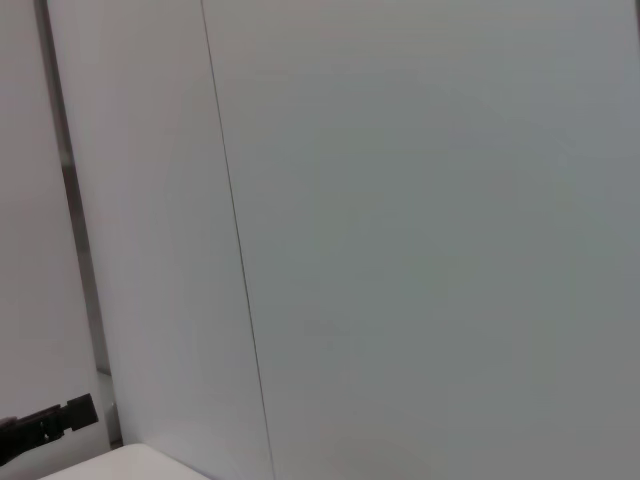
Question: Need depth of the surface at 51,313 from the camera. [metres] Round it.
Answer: The depth is 0.90 metres.

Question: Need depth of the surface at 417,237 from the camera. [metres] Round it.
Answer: The depth is 0.42 metres.

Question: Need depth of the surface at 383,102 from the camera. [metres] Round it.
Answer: The depth is 0.42 metres.

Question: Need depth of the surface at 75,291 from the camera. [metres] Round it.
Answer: The depth is 0.92 metres.

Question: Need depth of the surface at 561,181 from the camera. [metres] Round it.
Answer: The depth is 0.34 metres.

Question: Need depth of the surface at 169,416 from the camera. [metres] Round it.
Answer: The depth is 0.79 metres.

